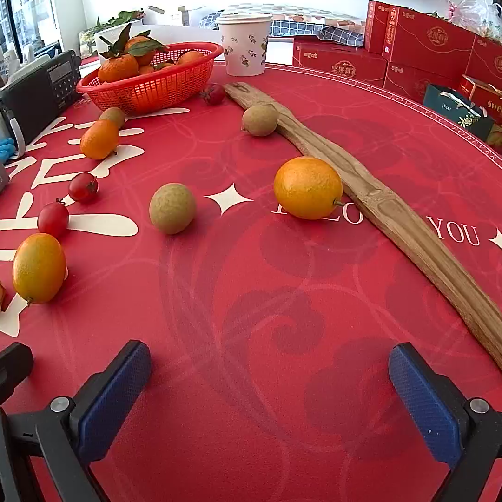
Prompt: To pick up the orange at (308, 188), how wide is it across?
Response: ~3.6 cm

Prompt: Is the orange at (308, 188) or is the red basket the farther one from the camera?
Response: the red basket

